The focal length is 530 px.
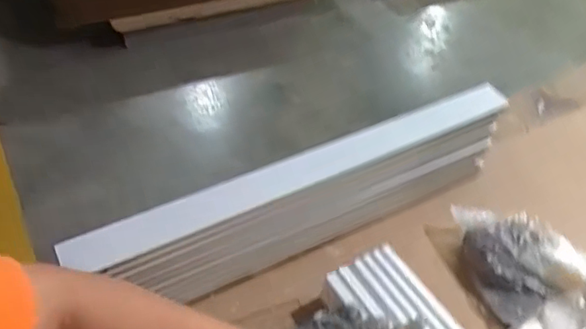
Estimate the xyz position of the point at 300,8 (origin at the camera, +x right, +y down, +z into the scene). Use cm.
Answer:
(4.0, -81.7, 275.6)

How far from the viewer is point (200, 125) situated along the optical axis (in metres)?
2.503

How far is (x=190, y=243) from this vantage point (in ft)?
1.978

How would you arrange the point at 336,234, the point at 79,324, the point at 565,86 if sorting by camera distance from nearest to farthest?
the point at 79,324
the point at 336,234
the point at 565,86

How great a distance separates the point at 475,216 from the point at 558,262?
13.2cm

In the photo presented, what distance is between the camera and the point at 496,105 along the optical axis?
778mm

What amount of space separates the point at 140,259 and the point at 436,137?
0.431m

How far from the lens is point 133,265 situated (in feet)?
1.910

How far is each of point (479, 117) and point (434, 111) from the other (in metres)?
0.087

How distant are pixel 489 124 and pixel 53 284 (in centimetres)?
65.3

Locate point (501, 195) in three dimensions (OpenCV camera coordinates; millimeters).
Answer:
(404, 61, 1026)

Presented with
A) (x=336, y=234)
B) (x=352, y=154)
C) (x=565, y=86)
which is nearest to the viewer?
(x=352, y=154)

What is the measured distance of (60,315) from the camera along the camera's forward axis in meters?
0.421

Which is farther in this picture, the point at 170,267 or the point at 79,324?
the point at 170,267

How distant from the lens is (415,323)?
63.0cm

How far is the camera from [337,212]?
0.737 meters

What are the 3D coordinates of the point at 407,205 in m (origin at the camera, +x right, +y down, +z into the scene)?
(0.187, 0.066, 0.860)

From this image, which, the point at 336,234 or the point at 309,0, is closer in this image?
the point at 336,234

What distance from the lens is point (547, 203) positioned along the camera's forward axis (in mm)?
1047

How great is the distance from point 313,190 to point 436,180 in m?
0.276

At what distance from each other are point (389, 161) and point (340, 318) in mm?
223

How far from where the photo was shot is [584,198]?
105.1 cm

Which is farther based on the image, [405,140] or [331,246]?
[331,246]
